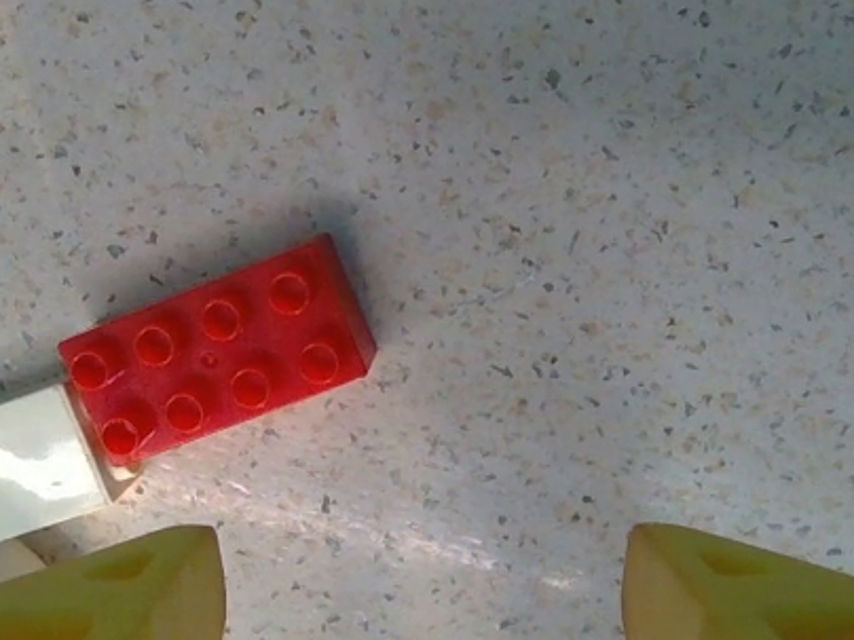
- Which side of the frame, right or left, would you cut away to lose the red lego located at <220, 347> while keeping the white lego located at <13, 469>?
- Right
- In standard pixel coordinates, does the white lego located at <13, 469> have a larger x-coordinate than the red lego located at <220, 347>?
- No
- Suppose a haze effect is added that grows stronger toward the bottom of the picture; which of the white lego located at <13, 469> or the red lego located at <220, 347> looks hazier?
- The white lego
